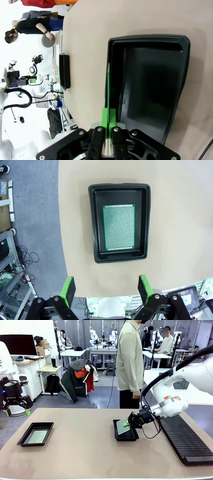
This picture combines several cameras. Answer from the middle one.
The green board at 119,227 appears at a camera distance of 30 cm.
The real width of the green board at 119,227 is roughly 8 cm.
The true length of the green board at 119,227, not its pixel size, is 12 cm.
